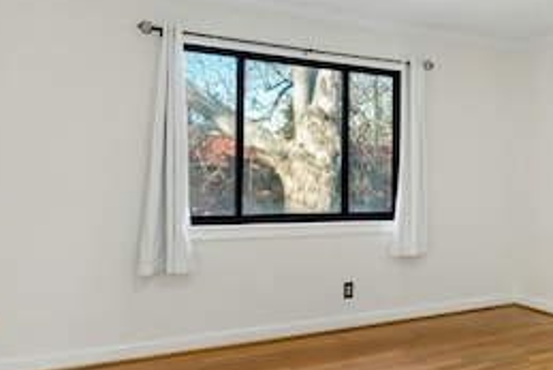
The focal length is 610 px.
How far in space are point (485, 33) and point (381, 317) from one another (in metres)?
2.50

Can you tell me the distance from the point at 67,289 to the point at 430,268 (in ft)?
8.58

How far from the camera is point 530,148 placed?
5061 mm

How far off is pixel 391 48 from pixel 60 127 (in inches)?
93.3

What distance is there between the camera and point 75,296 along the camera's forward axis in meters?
4.05

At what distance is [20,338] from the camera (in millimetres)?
3965

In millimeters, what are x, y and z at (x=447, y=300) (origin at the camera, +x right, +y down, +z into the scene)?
(1454, 979, 5003)

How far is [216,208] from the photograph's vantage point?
14.4ft

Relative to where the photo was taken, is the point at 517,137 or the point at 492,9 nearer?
the point at 492,9

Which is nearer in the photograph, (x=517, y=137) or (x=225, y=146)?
(x=225, y=146)

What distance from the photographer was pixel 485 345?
160 inches

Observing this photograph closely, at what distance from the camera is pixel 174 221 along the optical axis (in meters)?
4.09

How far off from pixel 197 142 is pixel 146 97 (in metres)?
0.42

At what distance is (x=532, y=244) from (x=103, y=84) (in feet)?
11.8

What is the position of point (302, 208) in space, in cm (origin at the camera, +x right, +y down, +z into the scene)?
(22, 17, 459)

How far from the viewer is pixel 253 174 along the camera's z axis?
445 centimetres

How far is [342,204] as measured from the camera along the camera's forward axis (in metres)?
4.71

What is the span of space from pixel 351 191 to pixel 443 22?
4.97 ft

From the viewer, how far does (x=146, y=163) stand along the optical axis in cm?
416

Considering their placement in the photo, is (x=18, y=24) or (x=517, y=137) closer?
(x=18, y=24)

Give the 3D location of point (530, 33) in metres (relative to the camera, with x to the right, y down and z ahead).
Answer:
(2.12, -1.28, 4.75)
